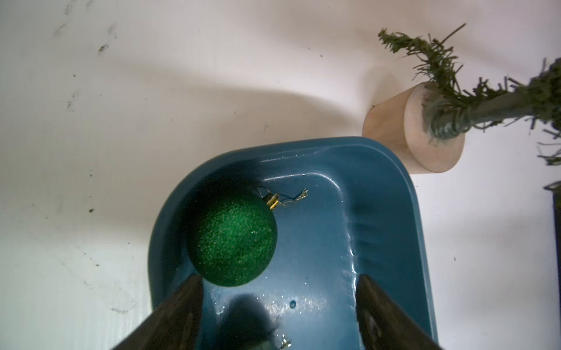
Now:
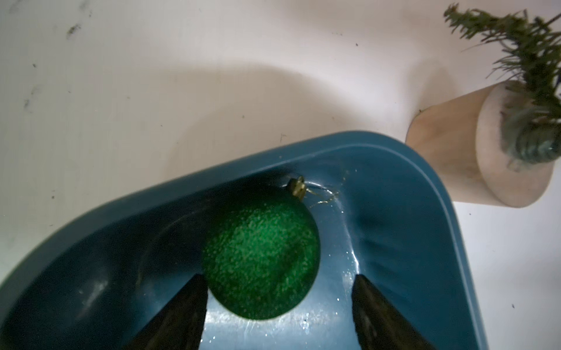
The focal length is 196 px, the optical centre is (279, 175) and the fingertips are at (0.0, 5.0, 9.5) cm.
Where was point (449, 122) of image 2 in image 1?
[389, 113]
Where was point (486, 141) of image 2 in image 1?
[412, 125]
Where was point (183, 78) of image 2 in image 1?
[187, 85]
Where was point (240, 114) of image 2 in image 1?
[232, 111]
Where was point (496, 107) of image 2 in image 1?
[418, 101]
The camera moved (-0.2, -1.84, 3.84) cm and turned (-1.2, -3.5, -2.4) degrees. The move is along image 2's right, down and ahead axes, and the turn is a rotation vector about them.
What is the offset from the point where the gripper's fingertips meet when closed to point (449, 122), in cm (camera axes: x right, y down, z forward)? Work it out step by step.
In image 1: (389, 113)
Lens distortion: small
Corrected for the turn = (389, 113) rotated by (1.2, 3.5, 2.4) degrees = (409, 111)
Shift in x = 409 - 449 = -40 px
Pixels from centre = 409 - 279 = 130 px
Depth = (focal length * move right - pixels from centre * move ahead) / shift = (196 * (-0.2) - 130 * 3.84) / (-40) = (-39.2 - 499.2) / (-40) = -538.4 / (-40) = 13.5 cm
Right of the camera ~ 11.8 cm
Down from the camera ~ -3.4 cm
Offset = (right, down, depth) - fingertips = (11.8, -3.4, 13.5) - (0.0, 5.0, 9.5) = (11.8, -8.4, 4.0) cm
Would the fingertips close on that exact spot? no
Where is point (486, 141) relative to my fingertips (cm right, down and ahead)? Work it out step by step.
In image 1: (412, 125)
Lens distortion: small
Corrected for the turn = (412, 125) rotated by (1.2, 3.5, 2.4) degrees = (433, 124)
Shift in x = 433 - 486 = -53 px
Pixels from centre = 433 - 279 = 154 px
Depth = (focal length * move right - pixels from centre * move ahead) / shift = (196 * (-0.2) - 154 * 3.84) / (-53) = (-39.2 - 591.36) / (-53) = -630.56 / (-53) = 11.9 cm
Right of the camera ~ 12.6 cm
Down from the camera ~ -1.9 cm
Offset = (right, down, depth) - fingertips = (12.6, -1.9, 11.9) - (0.0, 5.0, 9.5) = (12.6, -6.9, 2.4) cm
Would the fingertips close on that exact spot? no
